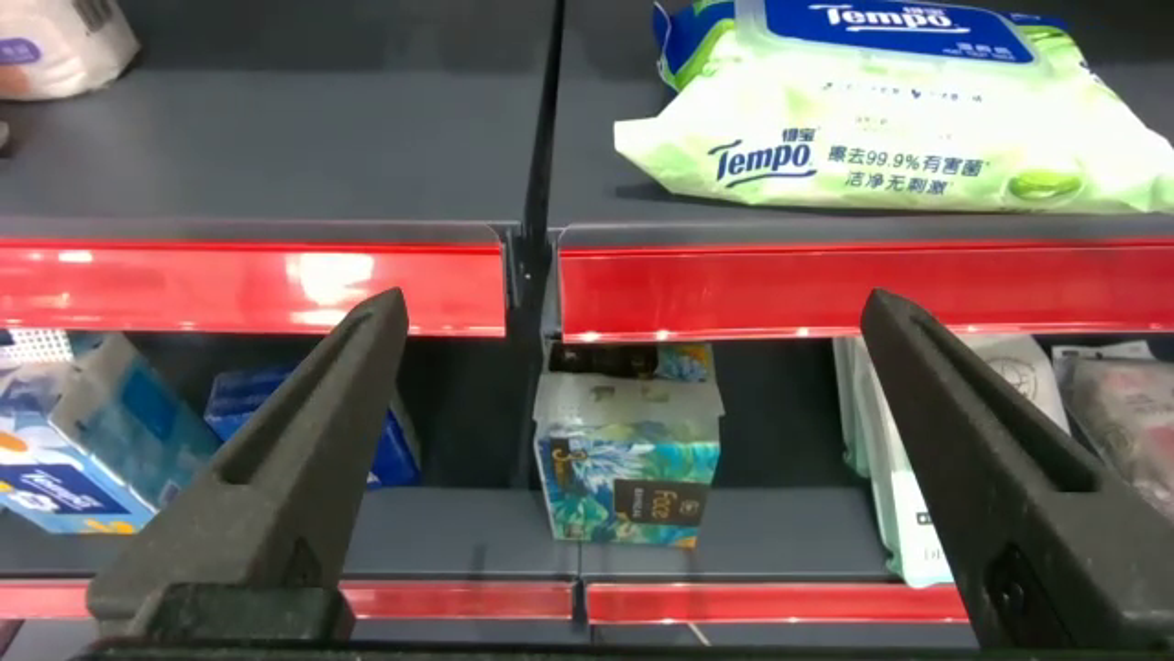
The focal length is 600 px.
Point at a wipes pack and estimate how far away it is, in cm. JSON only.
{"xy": [863, 111], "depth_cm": 21.3}
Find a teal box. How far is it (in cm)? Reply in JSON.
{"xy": [624, 450], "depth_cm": 43.7}
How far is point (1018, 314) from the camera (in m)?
0.244
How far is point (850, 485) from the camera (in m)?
0.616
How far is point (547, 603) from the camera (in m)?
0.571
